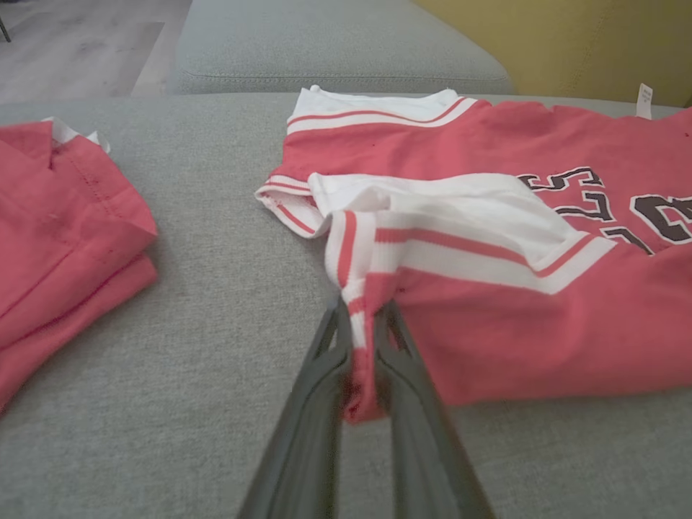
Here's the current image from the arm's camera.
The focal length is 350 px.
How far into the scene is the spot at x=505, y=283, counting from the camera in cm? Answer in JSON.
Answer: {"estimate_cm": 11.2}
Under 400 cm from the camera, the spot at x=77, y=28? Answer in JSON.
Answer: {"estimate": true}
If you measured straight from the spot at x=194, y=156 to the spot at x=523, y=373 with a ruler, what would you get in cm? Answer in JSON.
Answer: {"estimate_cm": 22.3}
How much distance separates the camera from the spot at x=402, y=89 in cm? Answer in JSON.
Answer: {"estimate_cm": 52.4}
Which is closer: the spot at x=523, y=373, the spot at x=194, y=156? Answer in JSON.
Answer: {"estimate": "spot at x=523, y=373"}
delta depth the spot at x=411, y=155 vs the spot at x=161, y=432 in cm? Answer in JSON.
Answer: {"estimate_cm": 11.6}
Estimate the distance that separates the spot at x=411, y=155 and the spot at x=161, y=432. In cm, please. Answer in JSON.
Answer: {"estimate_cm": 20.3}
